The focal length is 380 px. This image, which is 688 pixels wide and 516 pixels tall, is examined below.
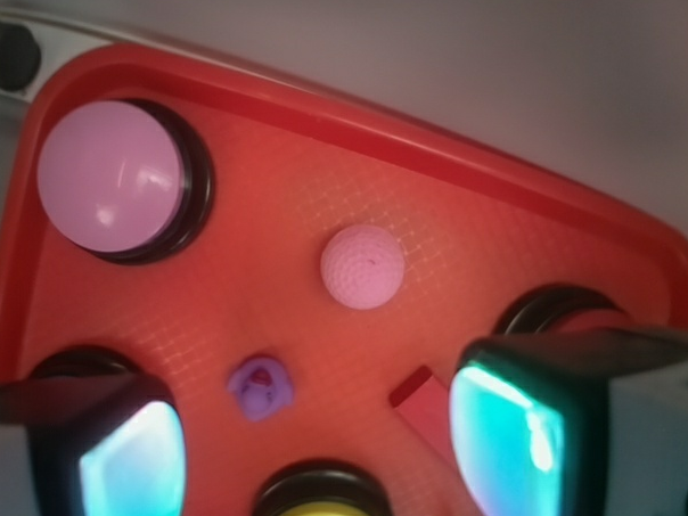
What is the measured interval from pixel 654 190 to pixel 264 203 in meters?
0.236

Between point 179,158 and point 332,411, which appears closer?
point 179,158

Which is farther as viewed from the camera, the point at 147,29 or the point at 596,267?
the point at 596,267

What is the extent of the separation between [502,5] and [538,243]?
138 mm

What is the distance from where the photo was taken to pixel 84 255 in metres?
0.194

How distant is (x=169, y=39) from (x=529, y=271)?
0.239 metres

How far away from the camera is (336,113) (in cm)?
19.5

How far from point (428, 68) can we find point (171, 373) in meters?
0.222

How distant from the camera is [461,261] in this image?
216 millimetres

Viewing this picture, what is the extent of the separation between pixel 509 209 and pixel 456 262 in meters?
0.043

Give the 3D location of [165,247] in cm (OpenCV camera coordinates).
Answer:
(-9.0, -0.5, 18.4)

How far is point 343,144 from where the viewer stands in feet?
0.668

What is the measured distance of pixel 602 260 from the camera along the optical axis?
226mm

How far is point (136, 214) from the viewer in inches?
6.61

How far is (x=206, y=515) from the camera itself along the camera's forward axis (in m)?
0.209

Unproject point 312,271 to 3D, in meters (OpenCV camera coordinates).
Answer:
(-0.017, 0.008, 0.208)

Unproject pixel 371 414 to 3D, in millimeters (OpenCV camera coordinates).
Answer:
(16, 90, 216)

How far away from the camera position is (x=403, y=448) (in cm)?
21.9

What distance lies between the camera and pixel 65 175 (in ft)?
0.526

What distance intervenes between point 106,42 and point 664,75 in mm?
335
